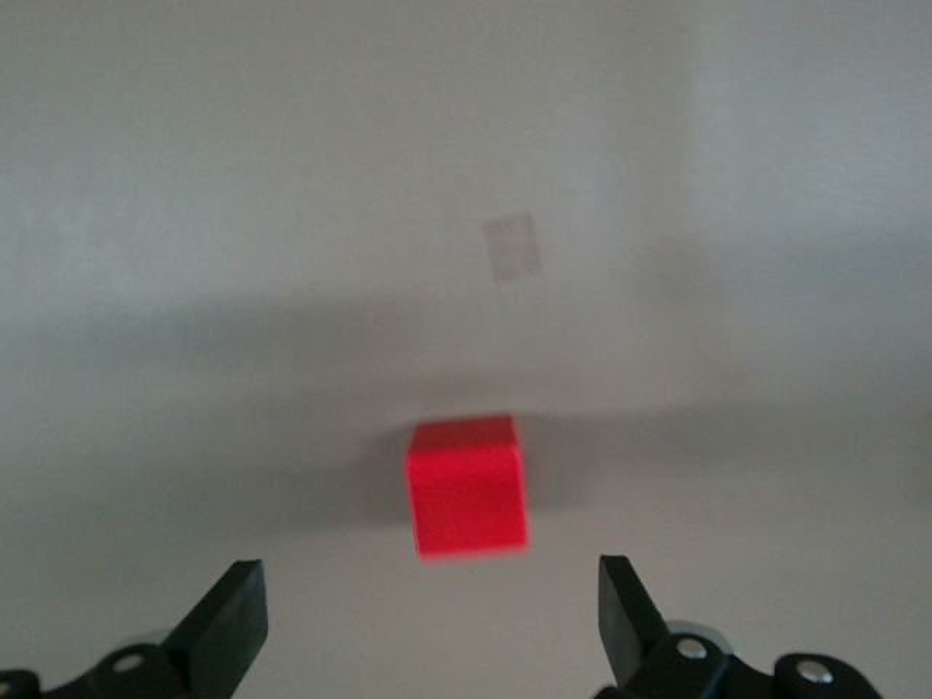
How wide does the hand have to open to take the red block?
approximately 50 mm
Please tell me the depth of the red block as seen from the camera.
approximately 240 mm
